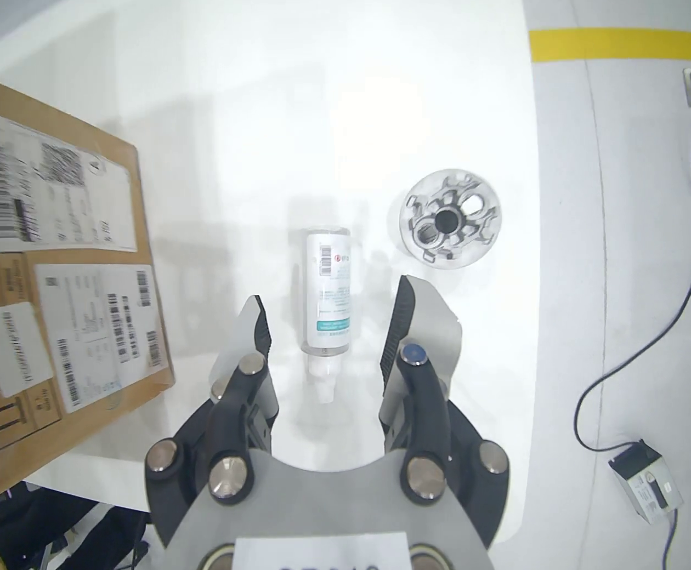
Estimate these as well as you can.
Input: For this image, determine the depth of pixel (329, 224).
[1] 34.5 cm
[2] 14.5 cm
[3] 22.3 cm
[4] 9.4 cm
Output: [3]
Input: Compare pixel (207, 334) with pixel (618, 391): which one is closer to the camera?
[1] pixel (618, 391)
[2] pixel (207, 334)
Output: [2]
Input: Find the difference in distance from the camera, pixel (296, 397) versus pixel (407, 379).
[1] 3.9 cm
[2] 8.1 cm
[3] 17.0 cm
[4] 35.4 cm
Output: [3]
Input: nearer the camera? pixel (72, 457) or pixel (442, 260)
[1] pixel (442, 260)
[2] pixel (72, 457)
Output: [1]
